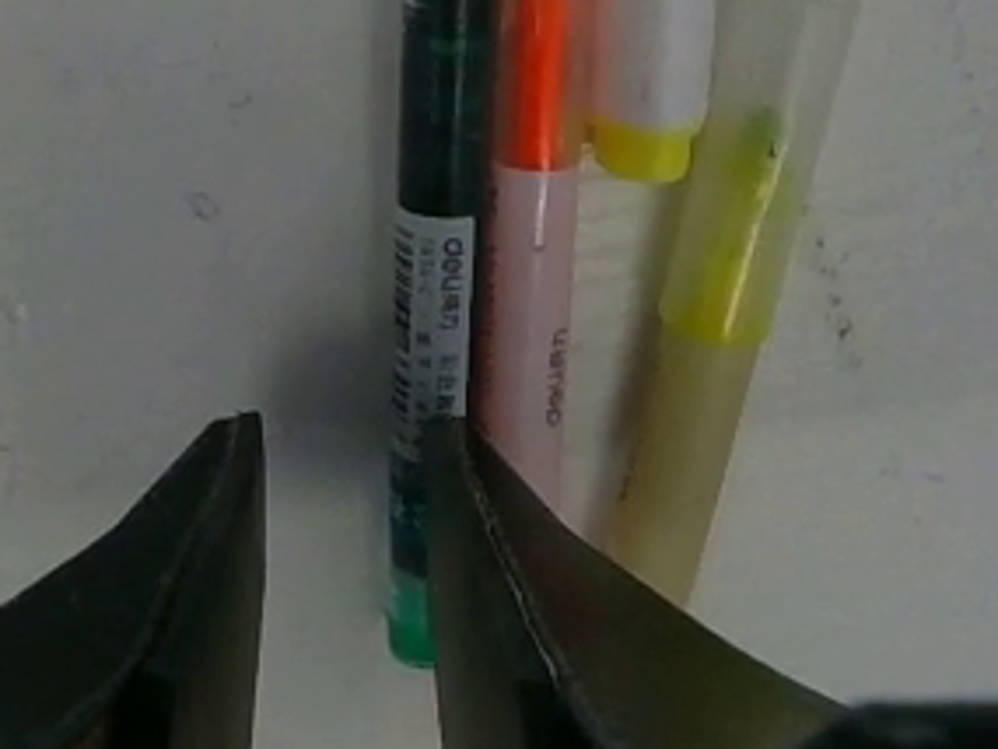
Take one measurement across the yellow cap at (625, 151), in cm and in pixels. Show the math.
Physical size ≈ 1.0 cm
Opposite edges: (591, 149), (689, 156)
Size in pixels = √((689 − 591)² + (156 − 149)²) = 98 px
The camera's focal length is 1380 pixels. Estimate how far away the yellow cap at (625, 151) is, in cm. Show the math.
Depth = focal length × physical size / size in pixels = 1380 × 1.0 / 98 = 14.1 cm
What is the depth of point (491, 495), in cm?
11.7
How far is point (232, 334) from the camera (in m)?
0.155
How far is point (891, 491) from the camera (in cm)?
17.1
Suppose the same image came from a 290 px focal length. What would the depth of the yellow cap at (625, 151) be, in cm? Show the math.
Depth = focal length × physical size / size in pixels = 290 × 1.0 / 98 = 3.0 cm
